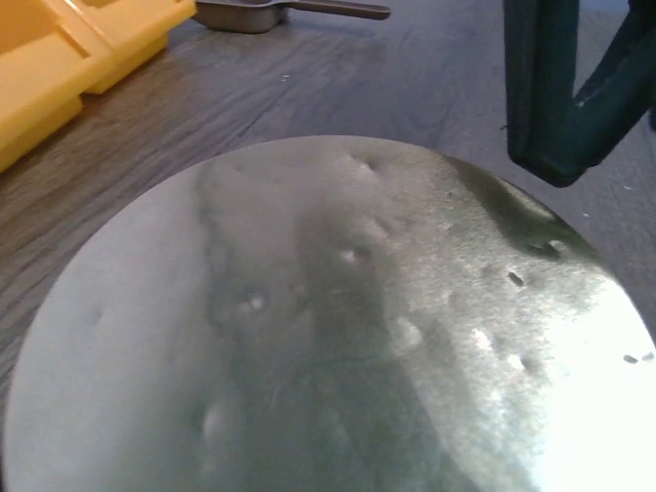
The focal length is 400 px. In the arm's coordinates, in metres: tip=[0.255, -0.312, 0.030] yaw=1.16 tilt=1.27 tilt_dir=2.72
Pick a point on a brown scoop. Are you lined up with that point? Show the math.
Brown scoop: at (236, 15)
Where the gripper would land if it went straight down: (334, 395)
Error right in the picture: about -0.082 m
Error up in the picture: about 0.335 m
Picture right, in the arm's axes = (cos(yaw), sin(yaw)) = (cos(1.16), sin(1.16)) = (0.399, 0.917)
Picture up, in the arm's axes = (-sin(yaw), cos(yaw)) = (-0.917, 0.399)
Move = error right * picture right + error up * picture up = -0.082 * (0.399, 0.917) + 0.335 * (-0.917, 0.399) = (-0.340, 0.058) m
New position = tip + move = (0.255, -0.312) + (-0.340, 0.058) = (-0.085, -0.254) m
Length of the move = sqrt((-0.340)^2 + 0.058^2) = 0.345 m
Lined up (within 0.02 m)? 0.345 >= 0.02, so no
